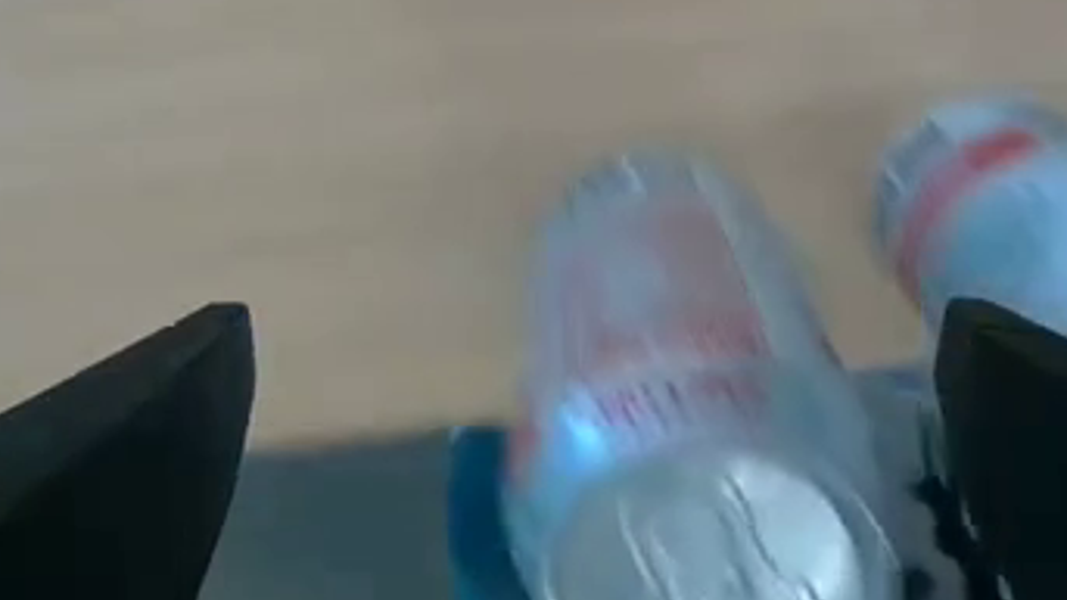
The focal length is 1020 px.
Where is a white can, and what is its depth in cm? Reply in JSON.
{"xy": [1031, 222], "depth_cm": 19.3}
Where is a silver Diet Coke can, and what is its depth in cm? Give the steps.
Pixel: (704, 561)
Opposite edges: (507, 480), (858, 410)
Size in pixels = √((858 - 507)² + (480 - 410)²) = 358 px
Physical size ≈ 6.1 cm
Depth = focal length × physical size / size in pixels = 1020 × 6.1 / 358 = 17.4 cm
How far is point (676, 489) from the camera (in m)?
0.158
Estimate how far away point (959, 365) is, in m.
0.101
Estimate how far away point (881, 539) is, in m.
0.159
